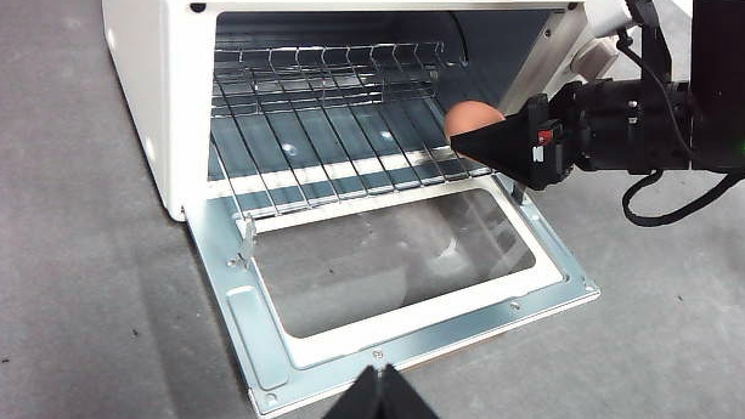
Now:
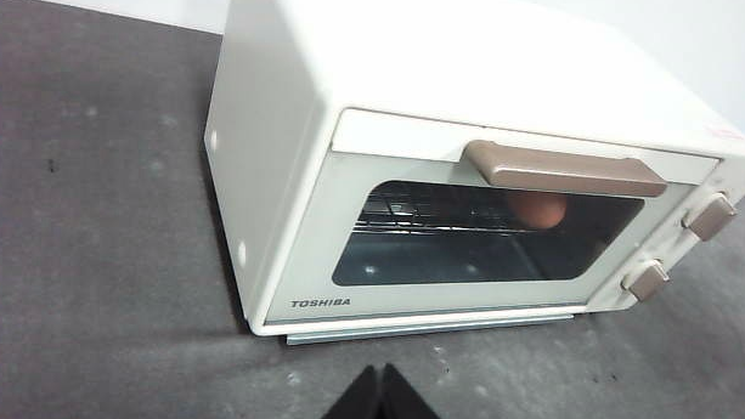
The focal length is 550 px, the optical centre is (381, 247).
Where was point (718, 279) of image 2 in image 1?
hidden
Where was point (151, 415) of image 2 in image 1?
[102, 302]
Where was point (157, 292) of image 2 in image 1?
[88, 196]
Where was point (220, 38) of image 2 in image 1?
out of view
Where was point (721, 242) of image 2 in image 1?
hidden
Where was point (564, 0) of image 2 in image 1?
out of view
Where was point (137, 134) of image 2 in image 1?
[42, 41]
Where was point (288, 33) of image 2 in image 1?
out of view
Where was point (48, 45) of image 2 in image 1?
out of view
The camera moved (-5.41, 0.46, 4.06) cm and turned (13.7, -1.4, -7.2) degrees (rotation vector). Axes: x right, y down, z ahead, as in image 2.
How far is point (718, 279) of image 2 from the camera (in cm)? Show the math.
In image 1: hidden, so can't triangulate
Depth ≈ 69.0 cm
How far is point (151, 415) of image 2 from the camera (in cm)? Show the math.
In image 1: (102, 302)
Lens distortion: small
Corrected for the turn = (102, 302) rotated by (-13.7, 1.4, 7.2) degrees = (93, 402)
Disparity in x = 93 - 151 = -58 px
Pixels from centre = 93 - 381 = -288 px
Depth = (focal length * move right - pixels from centre * move ahead) / disparity = (550 * (-5.41) - (-288) * 4.06) / (-58) = (-2975.5 - (-1169.28)) / (-58) = -1806.22 / (-58) = 31.1 cm
